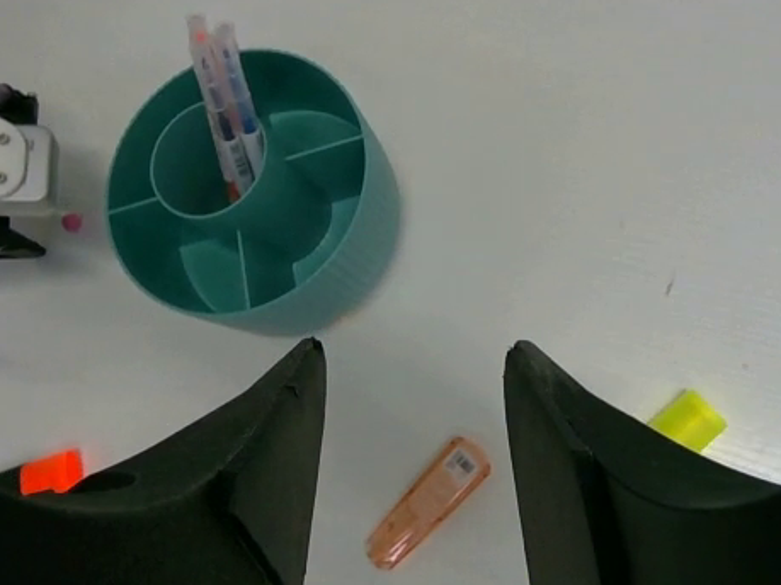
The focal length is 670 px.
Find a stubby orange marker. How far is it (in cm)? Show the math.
Pixel: (427, 504)
Opposite edges: (376, 567), (478, 445)
Size in pixels = √((478 − 376)² + (567 − 445)²) = 159 px
Actual size ≈ 8.6 cm
Depth = focal length × actual size / size in pixels = 670 × 8.6 / 159 = 36.2 cm
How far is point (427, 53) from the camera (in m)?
0.450
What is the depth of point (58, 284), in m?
0.462
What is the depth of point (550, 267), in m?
0.396
